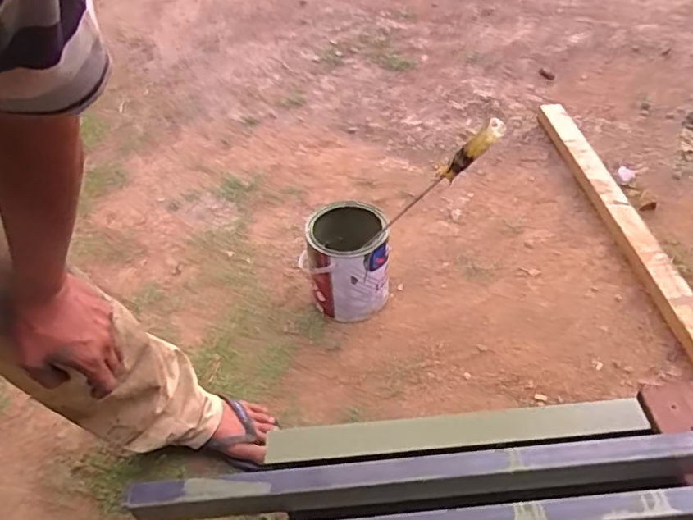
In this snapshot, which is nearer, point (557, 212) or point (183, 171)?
point (557, 212)

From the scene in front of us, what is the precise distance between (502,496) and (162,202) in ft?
3.94

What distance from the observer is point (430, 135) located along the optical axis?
159.9 cm

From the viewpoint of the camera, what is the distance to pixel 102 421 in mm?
860

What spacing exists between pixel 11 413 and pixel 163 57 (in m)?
1.48

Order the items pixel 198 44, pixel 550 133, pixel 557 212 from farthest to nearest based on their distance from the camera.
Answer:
pixel 198 44 > pixel 550 133 > pixel 557 212

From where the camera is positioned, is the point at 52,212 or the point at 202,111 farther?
the point at 202,111

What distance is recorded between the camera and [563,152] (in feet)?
4.84

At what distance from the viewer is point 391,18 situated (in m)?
2.16

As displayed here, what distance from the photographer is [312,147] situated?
1.61m

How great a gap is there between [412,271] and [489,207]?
284 millimetres

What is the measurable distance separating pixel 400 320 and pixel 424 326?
0.170 feet

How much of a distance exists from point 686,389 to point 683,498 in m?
0.20

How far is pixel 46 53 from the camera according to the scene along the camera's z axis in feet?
0.98

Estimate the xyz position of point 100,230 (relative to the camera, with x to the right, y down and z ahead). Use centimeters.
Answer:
(-64.7, -7.9, 146.0)

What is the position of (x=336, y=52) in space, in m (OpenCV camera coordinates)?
(-0.036, -0.753, 2.018)

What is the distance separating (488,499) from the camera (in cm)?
61.6

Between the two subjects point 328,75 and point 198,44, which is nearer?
point 328,75

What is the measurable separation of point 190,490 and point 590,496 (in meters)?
0.45

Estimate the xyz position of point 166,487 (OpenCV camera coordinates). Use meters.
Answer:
(-0.209, 0.265, 0.647)

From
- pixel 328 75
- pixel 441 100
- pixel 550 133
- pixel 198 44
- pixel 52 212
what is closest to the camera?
pixel 52 212

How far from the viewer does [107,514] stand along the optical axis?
3.093ft

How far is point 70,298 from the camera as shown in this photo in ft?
1.98
